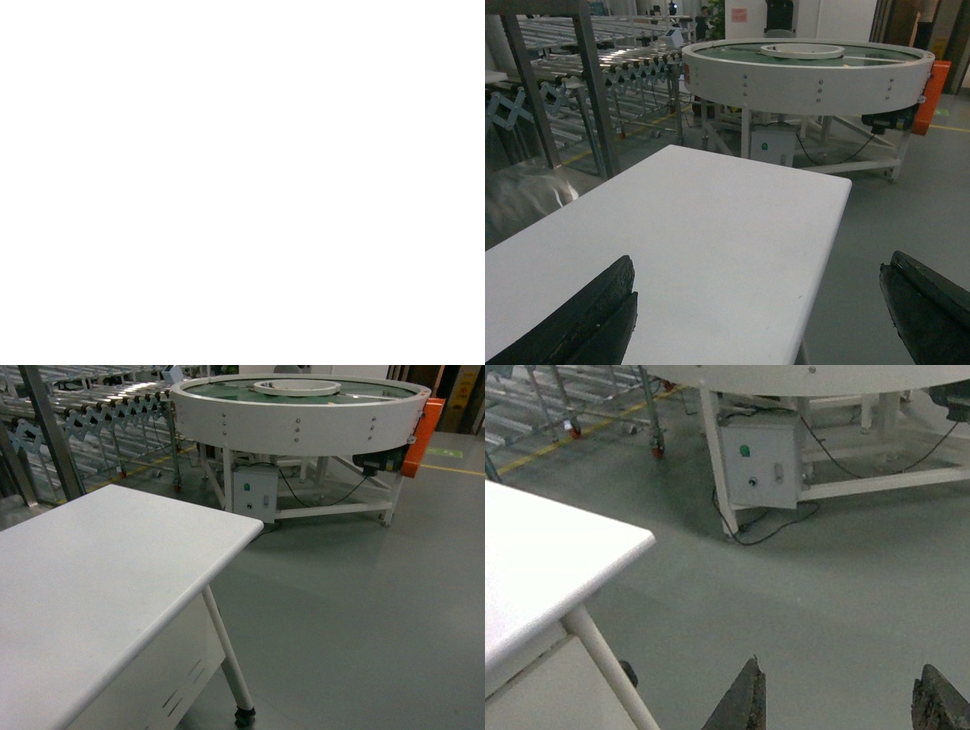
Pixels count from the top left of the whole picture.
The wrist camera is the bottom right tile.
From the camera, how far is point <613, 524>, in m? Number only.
0.710
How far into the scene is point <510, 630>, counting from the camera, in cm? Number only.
56.6
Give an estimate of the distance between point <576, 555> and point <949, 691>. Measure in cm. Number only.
62.7
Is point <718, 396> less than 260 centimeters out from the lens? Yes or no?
yes
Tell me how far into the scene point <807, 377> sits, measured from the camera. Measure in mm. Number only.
1467
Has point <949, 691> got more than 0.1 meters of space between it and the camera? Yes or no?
no
